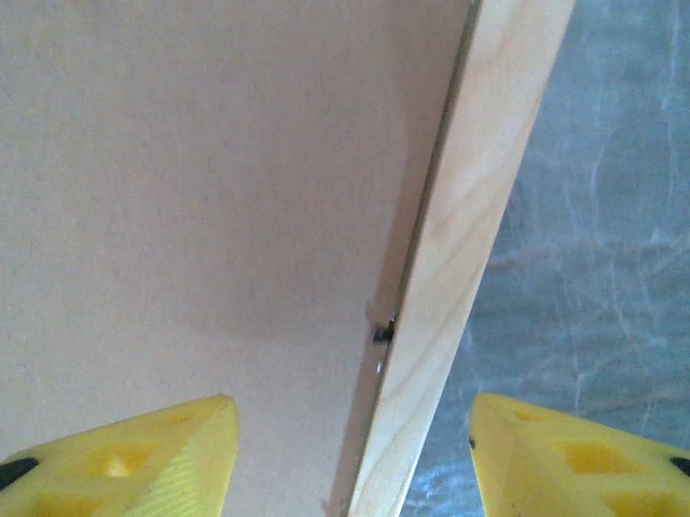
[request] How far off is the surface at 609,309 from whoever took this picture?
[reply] about 10.8 cm
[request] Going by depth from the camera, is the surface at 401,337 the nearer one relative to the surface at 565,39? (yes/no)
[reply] no
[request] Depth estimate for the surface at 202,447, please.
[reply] about 7.6 cm
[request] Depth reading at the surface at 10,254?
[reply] about 12.0 cm
